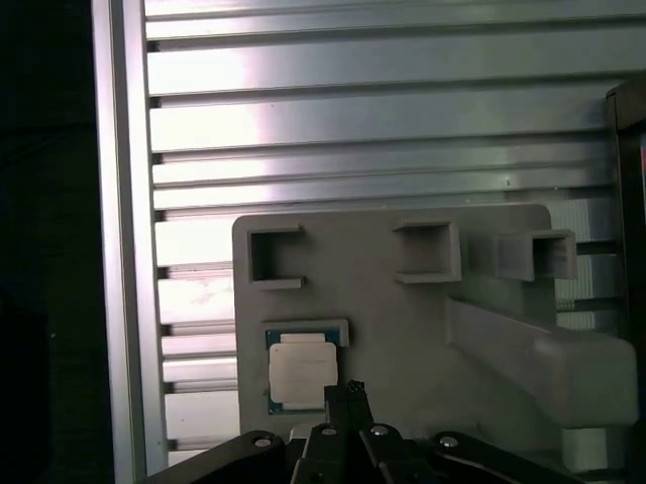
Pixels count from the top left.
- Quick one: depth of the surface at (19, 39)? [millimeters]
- Maybe 1104 mm.
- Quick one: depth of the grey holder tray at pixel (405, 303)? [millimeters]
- Maybe 271 mm.
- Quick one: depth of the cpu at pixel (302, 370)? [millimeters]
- Maybe 254 mm.
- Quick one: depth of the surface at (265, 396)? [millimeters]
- Maybe 262 mm.
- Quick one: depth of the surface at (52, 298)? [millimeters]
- Maybe 1114 mm.
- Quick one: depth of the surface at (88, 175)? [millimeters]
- Maybe 1119 mm.
